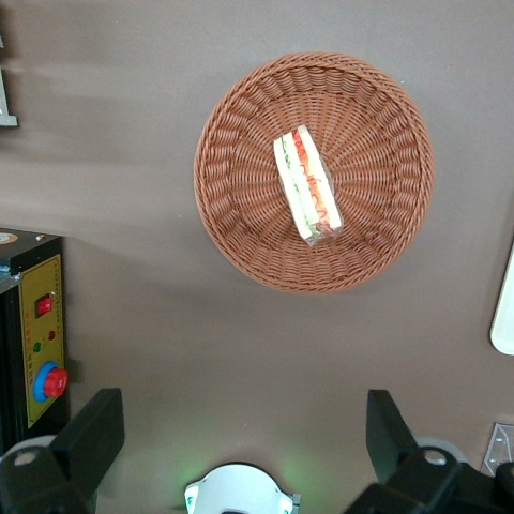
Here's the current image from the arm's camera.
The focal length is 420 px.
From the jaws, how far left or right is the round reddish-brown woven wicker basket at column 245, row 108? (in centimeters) left: 2.7
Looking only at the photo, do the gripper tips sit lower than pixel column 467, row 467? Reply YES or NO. NO.
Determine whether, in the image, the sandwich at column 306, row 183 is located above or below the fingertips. Above.
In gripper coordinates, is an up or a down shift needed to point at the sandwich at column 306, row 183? up
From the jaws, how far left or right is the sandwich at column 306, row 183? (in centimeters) right: 4.6
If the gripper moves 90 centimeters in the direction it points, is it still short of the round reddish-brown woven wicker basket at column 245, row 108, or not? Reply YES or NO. NO.
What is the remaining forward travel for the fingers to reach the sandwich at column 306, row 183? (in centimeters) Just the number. 33.2
